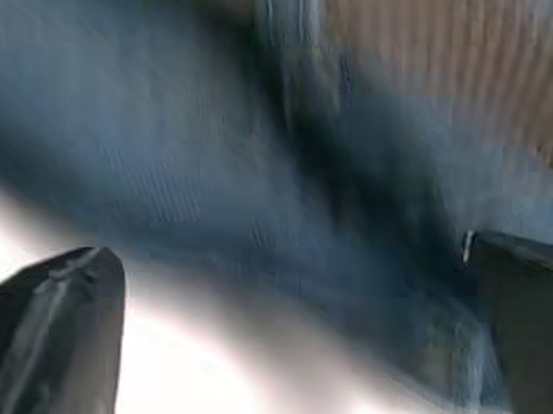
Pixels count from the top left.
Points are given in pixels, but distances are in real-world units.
Question: The spot at pixel (448, 229) and the spot at pixel (90, 282): distance? Don't use digits.
Answer: sixty-two millimetres

Question: How far do you reckon the spot at pixel (470, 219) is from the spot at pixel (3, 369)? Don't use digits.
Answer: eighty millimetres

Question: Estimate the distance that separates the spot at pixel (523, 90) and the spot at pixel (533, 169). Don't use digits.
Answer: fourteen millimetres

Question: What depth does the camera see the spot at pixel (10, 369) at? Don't use digits.
Answer: fifty-nine millimetres

Question: How far is the spot at pixel (523, 90) from me, looking through this camera? Don't use digits.
Answer: one hundred fourteen millimetres

Question: Estimate how far from the lens the spot at pixel (533, 169) is. Don't use digits.
Answer: one hundred fourteen millimetres

